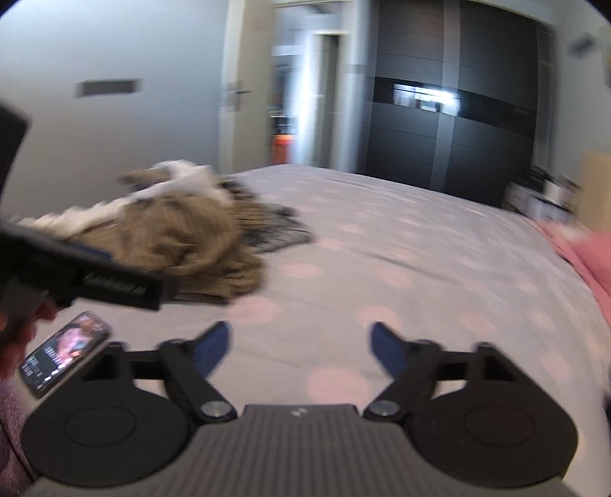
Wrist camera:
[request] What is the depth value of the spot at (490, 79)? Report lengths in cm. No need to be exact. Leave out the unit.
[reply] 168
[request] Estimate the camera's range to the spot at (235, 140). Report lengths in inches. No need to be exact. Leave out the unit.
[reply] 89
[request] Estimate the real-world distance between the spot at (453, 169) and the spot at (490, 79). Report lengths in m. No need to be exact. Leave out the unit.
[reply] 0.94
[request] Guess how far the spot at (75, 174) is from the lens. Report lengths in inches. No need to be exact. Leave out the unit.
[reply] 47
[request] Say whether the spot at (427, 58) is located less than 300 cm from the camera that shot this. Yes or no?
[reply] Yes.
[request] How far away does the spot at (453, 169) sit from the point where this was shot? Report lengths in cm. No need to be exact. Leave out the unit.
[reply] 215
